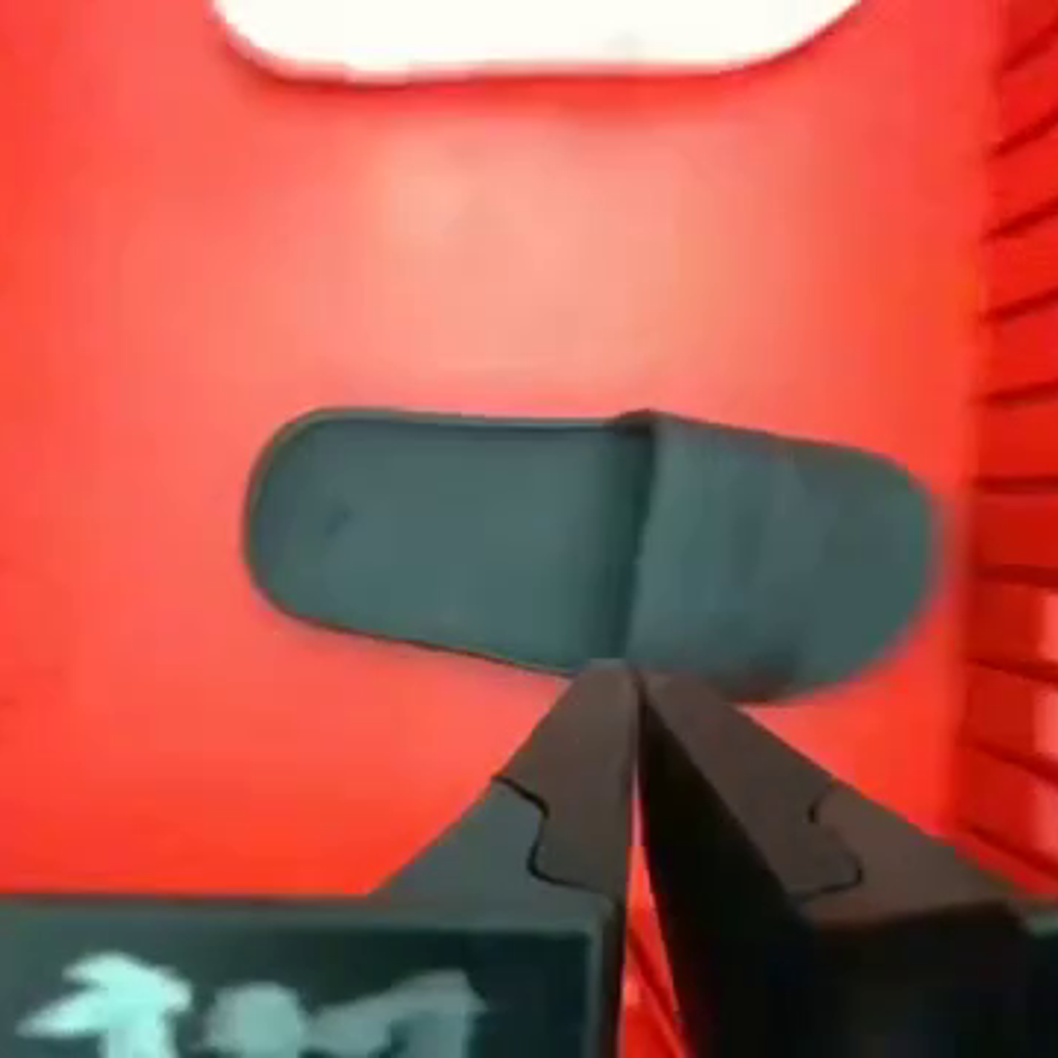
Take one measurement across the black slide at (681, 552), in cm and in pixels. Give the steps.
Real span: about 23.7 cm
Endpoints: (251, 490), (925, 588)
Span in pixels = sqrt((925 - 251)^2 + (588 - 490)^2) = 681 px
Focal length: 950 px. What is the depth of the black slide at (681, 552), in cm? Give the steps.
Depth = focal length * real span / span in pixels = 950 * 23.7 / 681 = 33.1 cm
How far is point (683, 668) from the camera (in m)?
0.31
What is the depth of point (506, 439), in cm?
32.6
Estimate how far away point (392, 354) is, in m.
0.34
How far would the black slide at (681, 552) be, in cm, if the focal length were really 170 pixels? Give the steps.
Depth = focal length * real span / span in pixels = 170 * 23.7 / 681 = 5.9 cm
